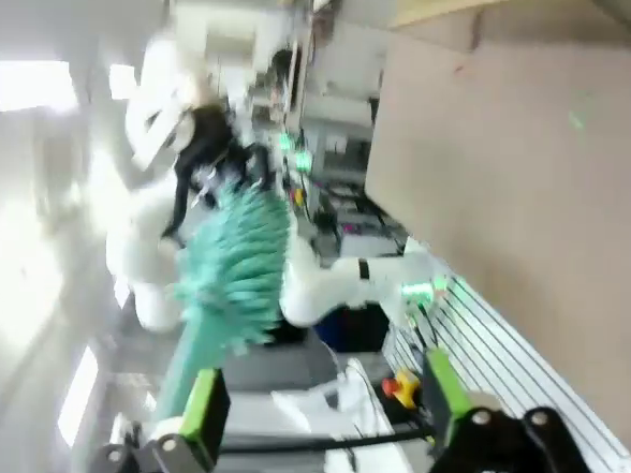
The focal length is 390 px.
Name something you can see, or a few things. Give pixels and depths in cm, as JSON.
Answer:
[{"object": "duster", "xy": [231, 263], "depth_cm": 38.8}]

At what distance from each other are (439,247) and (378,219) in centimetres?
185.1

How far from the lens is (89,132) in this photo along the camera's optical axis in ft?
10.323

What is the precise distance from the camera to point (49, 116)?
228.0 centimetres

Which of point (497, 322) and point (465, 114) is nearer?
point (465, 114)

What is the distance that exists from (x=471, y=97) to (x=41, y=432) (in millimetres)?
3166

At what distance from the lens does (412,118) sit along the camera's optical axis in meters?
0.804

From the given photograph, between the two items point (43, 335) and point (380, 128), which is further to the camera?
point (43, 335)

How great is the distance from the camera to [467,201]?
1.989ft

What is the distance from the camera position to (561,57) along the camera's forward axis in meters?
0.389

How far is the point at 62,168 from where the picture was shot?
263.9 cm

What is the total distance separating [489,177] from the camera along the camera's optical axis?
0.548 metres

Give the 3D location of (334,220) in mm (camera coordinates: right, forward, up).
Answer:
(120, 2478, 104)

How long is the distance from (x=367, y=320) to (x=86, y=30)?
327.2cm

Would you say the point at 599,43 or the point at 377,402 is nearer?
the point at 599,43

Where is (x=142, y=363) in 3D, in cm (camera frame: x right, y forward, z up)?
(-201.1, 401.6, -146.0)

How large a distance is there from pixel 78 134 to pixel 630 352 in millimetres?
3681

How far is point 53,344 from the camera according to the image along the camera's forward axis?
2.476m
